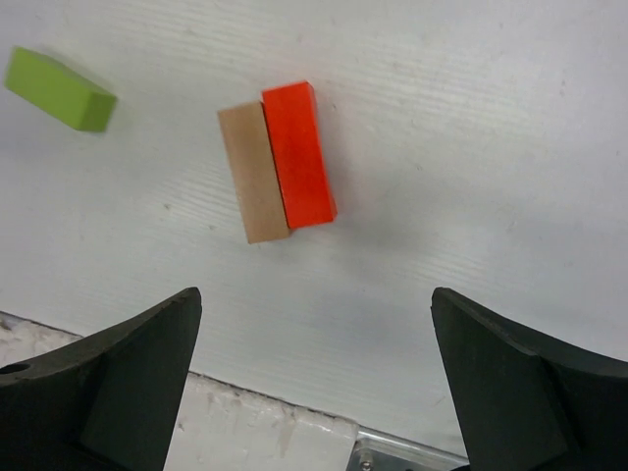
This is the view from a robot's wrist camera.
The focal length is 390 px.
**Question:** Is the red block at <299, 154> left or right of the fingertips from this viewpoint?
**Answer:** left

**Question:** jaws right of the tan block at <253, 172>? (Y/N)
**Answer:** Y

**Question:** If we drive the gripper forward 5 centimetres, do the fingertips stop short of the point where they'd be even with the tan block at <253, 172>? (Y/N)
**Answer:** Y

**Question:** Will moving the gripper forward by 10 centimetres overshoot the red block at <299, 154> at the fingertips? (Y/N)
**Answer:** Y

